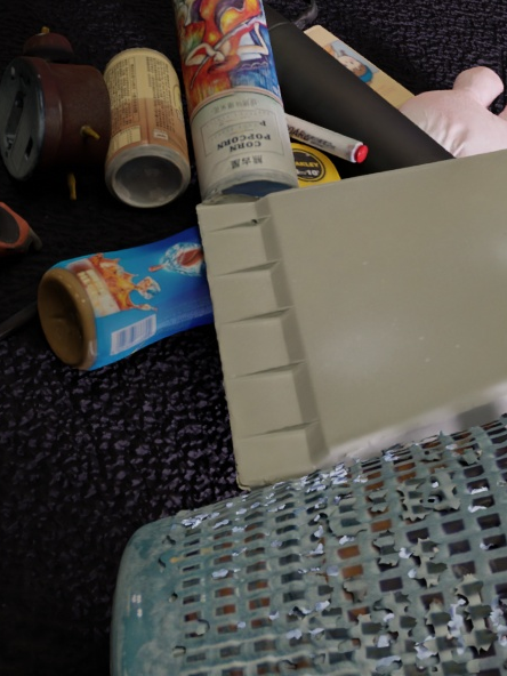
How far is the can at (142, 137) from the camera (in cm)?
74.2
